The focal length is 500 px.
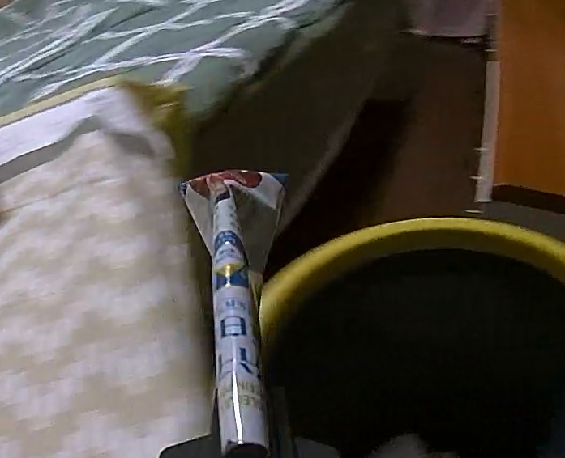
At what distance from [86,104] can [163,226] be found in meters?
0.155

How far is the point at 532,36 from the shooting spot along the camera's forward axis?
964mm

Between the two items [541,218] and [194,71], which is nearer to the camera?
[541,218]

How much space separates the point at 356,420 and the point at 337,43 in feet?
3.916

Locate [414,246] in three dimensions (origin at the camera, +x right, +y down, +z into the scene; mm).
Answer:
(80, 10, 296)

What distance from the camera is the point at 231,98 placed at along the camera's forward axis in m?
0.889

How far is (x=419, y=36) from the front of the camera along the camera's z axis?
8.600 feet

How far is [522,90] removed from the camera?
0.740 m

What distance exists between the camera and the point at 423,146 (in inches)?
70.87

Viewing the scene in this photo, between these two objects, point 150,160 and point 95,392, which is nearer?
point 95,392

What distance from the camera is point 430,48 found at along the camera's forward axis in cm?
258.8

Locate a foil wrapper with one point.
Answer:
[239, 311]

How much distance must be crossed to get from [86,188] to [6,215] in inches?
2.44

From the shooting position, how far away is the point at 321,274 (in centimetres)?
28.1

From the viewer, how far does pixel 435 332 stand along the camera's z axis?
0.316m

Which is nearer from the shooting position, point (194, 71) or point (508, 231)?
point (508, 231)

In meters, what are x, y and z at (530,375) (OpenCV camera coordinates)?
(0.168, 0.093, 0.294)

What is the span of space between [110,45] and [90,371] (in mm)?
1271
